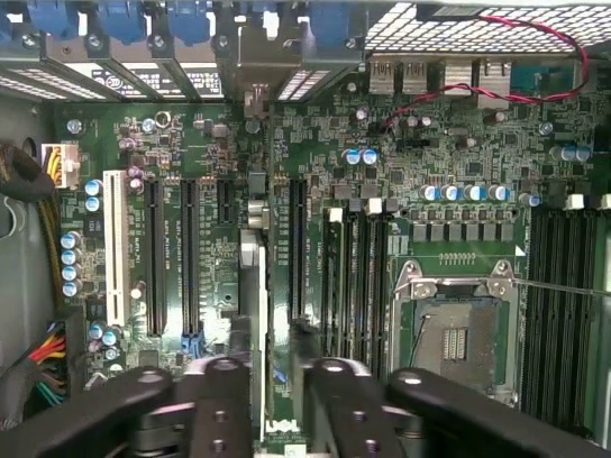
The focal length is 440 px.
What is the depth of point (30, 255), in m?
0.234
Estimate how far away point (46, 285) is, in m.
0.250
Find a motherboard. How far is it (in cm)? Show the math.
Pixel: (402, 236)
Edge pixels: (64, 284), (602, 234)
Span in the image = √((602 - 64)² + (284 - 234)²) = 540 px
Actual span ≈ 31.4 cm
Distance from the camera = focal length × actual span / span in the image = 440 × 31.4 / 540 = 25.6 cm
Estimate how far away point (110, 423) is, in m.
0.085
